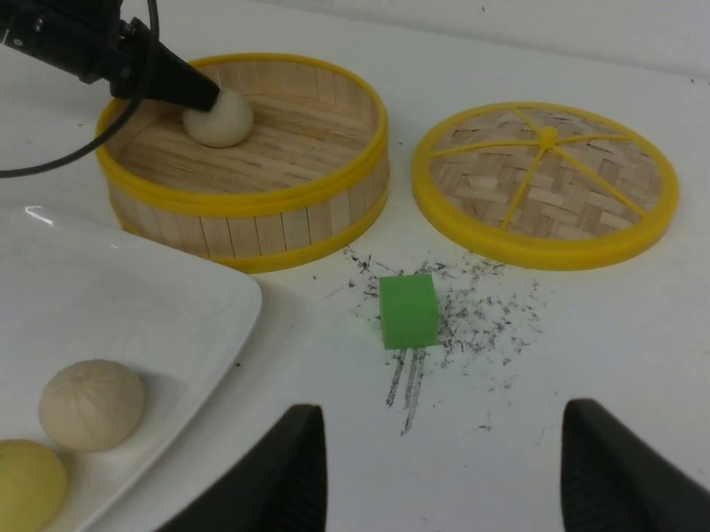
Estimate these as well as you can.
**Question:** The spot at pixel (x=562, y=292): how much farther than the spot at pixel (x=170, y=443)? Give it in mm.
**Answer:** roughly 79 millimeters

**Question:** Distance of the spot at pixel (x=590, y=266) from the lens? Give it in mm.
**Answer:** roughly 485 millimeters

**Question:** Say whether the spot at pixel (x=660, y=300) sits closer to the lens than the spot at pixel (x=49, y=206) does.
**Answer:** yes

**Question:** Find the depth of the spot at pixel (x=214, y=247). Give it in mm.
**Answer:** roughly 484 millimeters

**Question:** Can you tell if the spot at pixel (x=612, y=332) is more than 300 millimeters away from the camera?
**Answer:** yes

